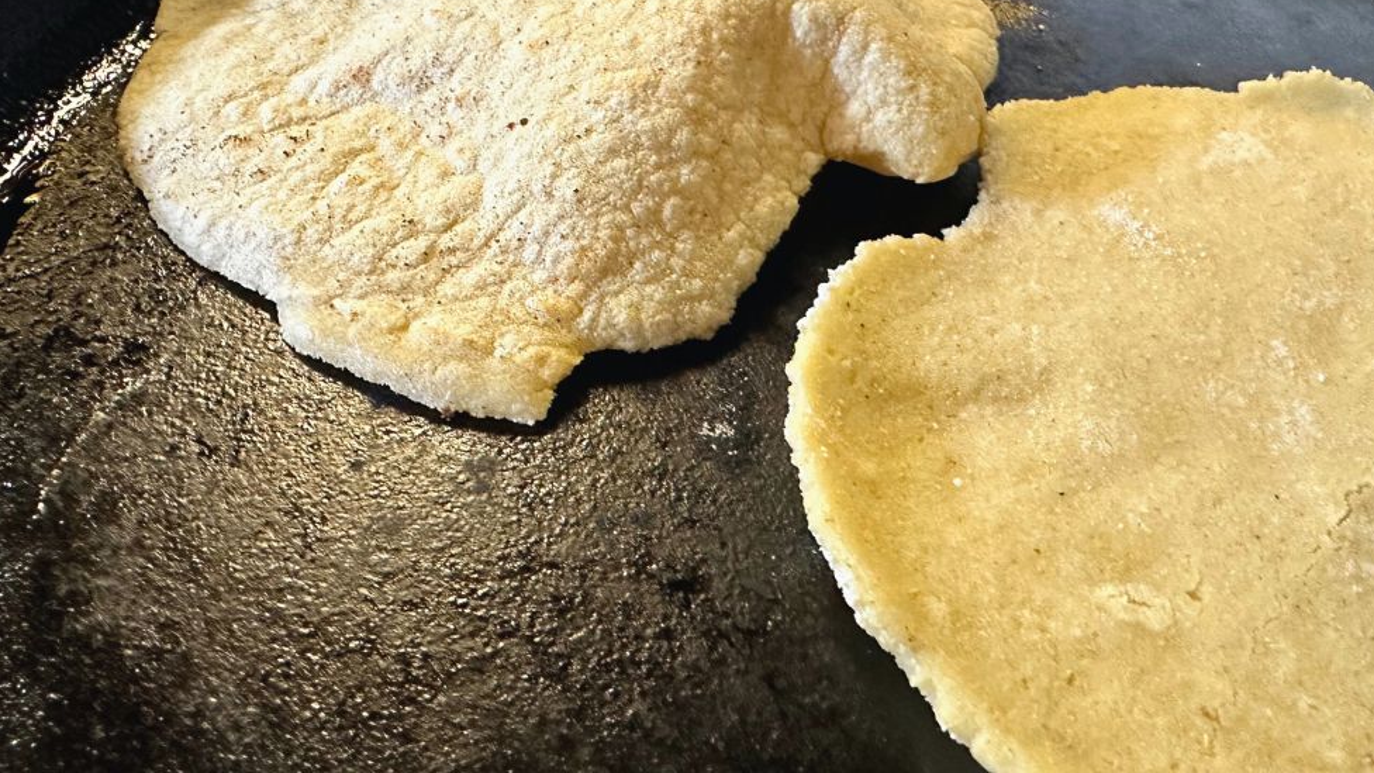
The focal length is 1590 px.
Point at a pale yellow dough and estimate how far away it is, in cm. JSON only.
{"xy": [524, 100], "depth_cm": 26.9}
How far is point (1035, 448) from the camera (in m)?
0.236
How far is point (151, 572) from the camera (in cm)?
22.7
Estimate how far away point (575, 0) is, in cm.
28.1
